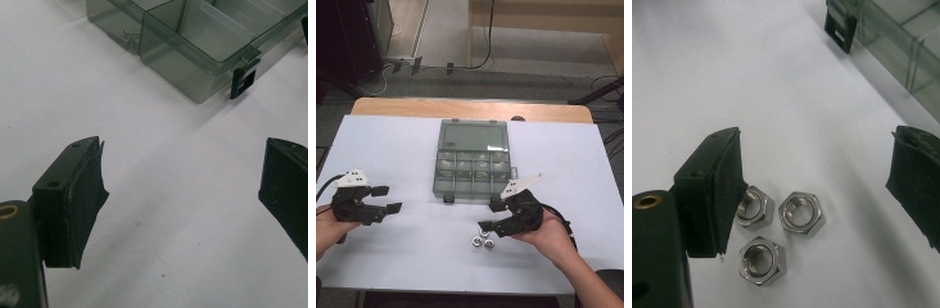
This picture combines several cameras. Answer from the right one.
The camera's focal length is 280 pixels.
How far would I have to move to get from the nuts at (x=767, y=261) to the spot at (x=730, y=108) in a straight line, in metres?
Roughly 0.105 metres.
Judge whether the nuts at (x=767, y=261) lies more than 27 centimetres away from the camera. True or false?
false
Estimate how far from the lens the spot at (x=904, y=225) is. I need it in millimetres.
130 millimetres.
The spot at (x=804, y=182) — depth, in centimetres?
It's roughly 15.4 centimetres from the lens.
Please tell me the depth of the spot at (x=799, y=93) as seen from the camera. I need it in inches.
7.1 inches from the camera.
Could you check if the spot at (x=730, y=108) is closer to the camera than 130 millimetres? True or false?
false
